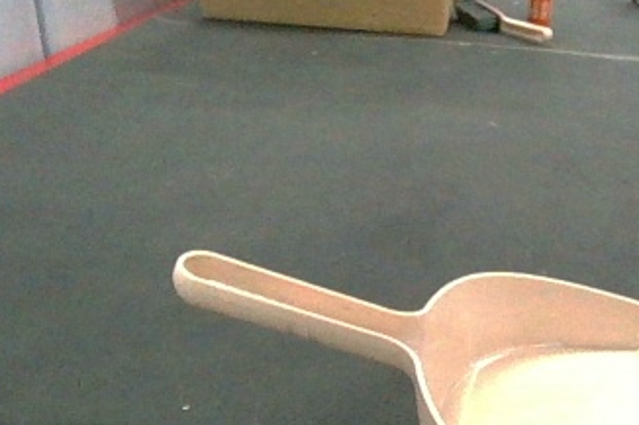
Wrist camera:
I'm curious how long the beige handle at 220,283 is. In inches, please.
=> 4.7 in
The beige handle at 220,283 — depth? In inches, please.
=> 15.4 in
